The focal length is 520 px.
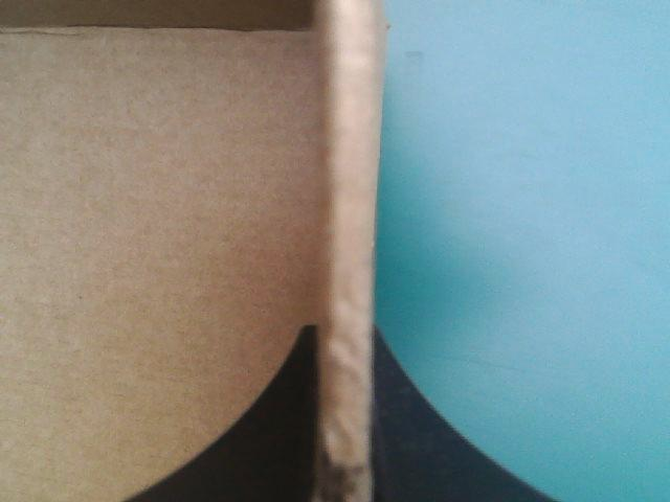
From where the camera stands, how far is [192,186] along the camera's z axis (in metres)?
0.175

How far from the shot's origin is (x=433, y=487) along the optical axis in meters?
0.062

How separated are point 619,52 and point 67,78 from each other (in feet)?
0.608

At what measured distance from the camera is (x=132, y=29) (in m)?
0.174

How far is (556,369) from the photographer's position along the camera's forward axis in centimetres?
18.6

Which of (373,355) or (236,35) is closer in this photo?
(373,355)

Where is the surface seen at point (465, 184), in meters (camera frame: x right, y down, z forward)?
(0.046, -0.015, 0.183)

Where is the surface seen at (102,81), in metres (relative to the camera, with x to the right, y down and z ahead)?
(-0.079, -0.049, 0.177)

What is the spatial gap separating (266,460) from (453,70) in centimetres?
14.8

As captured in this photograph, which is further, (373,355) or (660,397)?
(660,397)

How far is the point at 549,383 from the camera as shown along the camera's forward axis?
0.613 feet

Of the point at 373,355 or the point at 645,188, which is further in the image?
the point at 645,188

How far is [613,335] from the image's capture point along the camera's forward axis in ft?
0.599

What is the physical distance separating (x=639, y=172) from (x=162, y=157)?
0.161 metres

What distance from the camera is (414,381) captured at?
192mm

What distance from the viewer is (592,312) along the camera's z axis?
0.183 m

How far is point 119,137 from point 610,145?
0.545 ft

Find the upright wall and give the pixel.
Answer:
(345, 209)
